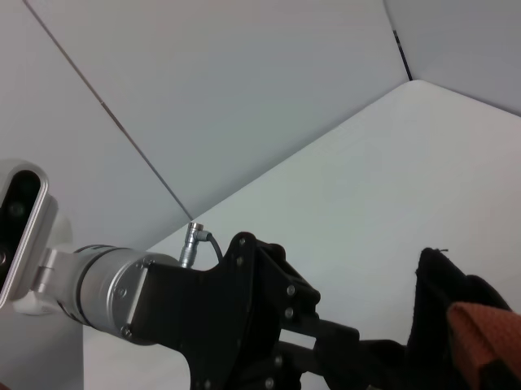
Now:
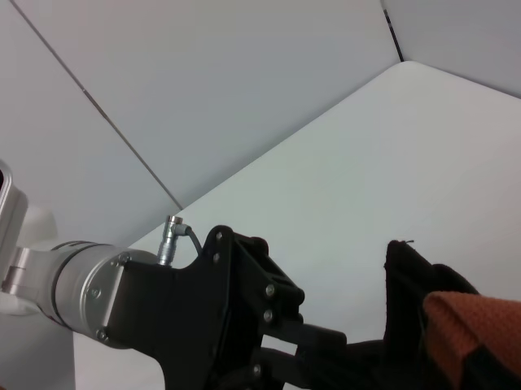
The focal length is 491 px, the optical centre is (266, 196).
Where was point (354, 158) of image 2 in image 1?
[361, 173]
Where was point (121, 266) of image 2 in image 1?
[145, 268]
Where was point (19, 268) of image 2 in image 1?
[47, 268]
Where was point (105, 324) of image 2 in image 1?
[129, 322]
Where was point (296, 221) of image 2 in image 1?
[304, 233]
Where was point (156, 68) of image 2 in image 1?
[172, 82]
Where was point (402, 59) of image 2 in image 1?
[411, 78]
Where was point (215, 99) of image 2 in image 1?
[227, 112]
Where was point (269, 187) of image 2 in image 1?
[277, 199]
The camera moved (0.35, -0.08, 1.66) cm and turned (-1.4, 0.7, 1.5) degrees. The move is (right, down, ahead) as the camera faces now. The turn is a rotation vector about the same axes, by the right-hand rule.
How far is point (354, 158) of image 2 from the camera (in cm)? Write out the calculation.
Same point in image 1: (361, 173)
Lens distortion: small
With the camera's turn undone = (361, 173) rotated by (1.4, -0.7, -1.5) degrees = (354, 159)
Disparity in y = 159 - 158 = 1 px, too small to triangulate
Depth by eye ≈ 61.2 cm
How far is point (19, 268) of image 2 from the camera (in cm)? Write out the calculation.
Same point in image 1: (47, 268)
Lens distortion: small
With the camera's turn undone = (47, 268) rotated by (1.4, -0.7, -1.5) degrees = (42, 262)
Disparity in x = 42 - 19 = 23 px
Pixels from centre = 42 - 266 = -224 px
Depth = (focal length · move right - pixels from centre · move ahead) / disparity = (491 · 0.35 - (-224) · 1.66) / 23 = (171.85 - (-371.84)) / 23 = 543.69 / 23 = 23.6 cm
